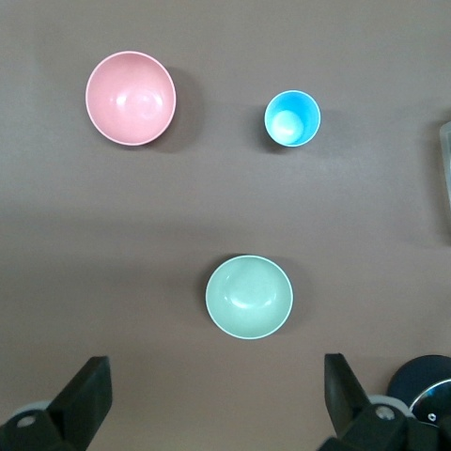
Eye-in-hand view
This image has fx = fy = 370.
Estimate the distance between the camera and the blue bowl seen at (x=291, y=117).
[a] 357 mm [b] 567 mm [c] 901 mm [d] 1430 mm
Answer:
[b] 567 mm
Does a 60 mm opening suffice to grasp the green bowl seen at (x=250, y=290) across its width?
[a] Yes [b] No
Answer:
[b] No
Quick one: is the blue bowl seen at (x=291, y=117) under 40 mm wide?
[a] Yes [b] No
Answer:
[b] No
